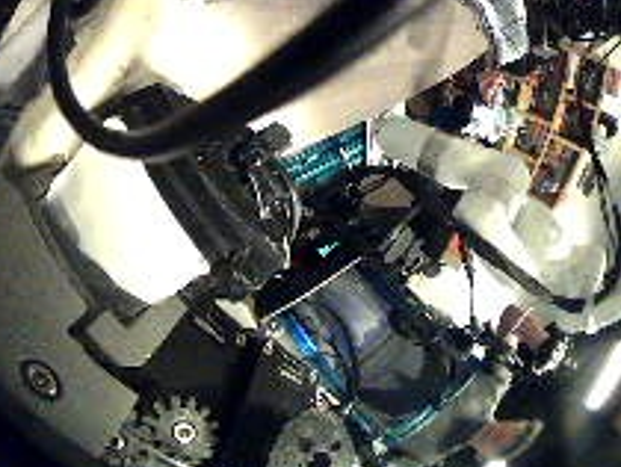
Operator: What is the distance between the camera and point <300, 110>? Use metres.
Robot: Roughly 0.22 m.
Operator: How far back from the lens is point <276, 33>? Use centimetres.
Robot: Around 14 cm.
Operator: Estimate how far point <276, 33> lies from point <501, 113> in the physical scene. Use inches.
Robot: They're about 66 in apart.
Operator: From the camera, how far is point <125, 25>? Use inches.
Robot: Its depth is about 3 in.
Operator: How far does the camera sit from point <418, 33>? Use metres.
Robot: 0.23 m, roughly.
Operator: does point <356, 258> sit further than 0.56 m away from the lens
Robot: no
